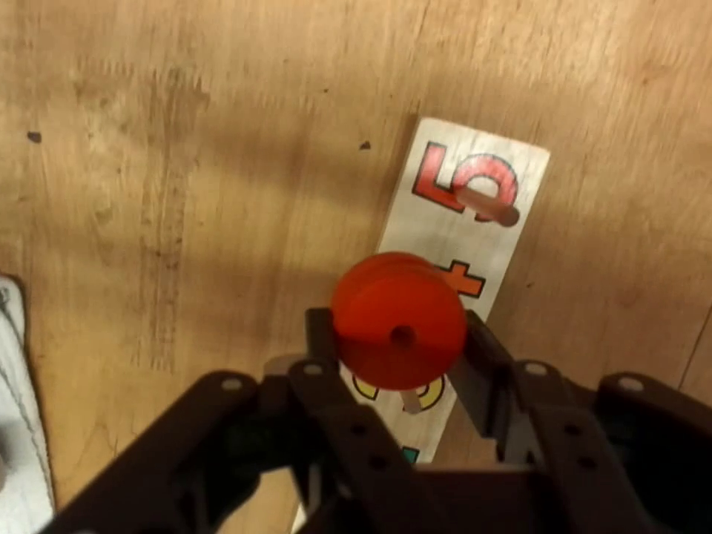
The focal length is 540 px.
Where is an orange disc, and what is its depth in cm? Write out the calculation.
Location: (398, 322)
Edge pixels: (335, 333), (463, 310)
Size in pixels = √((463 - 335)² + (333 - 310)²) = 130 px
Real size ≈ 3.5 cm
Depth = focal length × real size / size in pixels = 540 × 3.5 / 130 = 14.5 cm
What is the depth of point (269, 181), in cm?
23.5
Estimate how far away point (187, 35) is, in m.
0.222
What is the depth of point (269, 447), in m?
0.118
